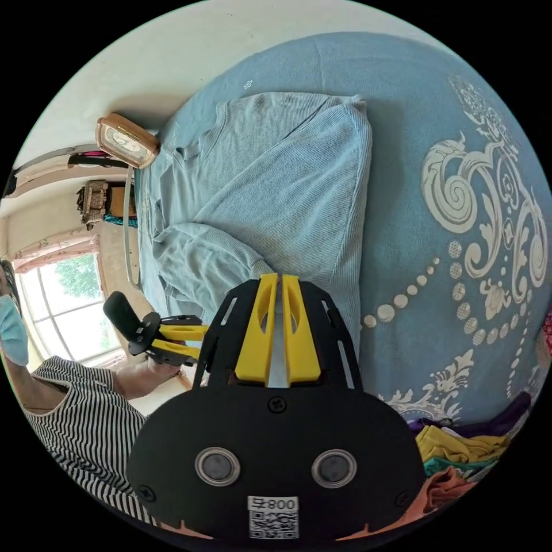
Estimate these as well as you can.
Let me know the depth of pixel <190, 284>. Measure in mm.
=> 380
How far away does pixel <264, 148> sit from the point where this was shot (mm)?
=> 206
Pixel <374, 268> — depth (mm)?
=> 174
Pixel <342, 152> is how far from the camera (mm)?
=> 147
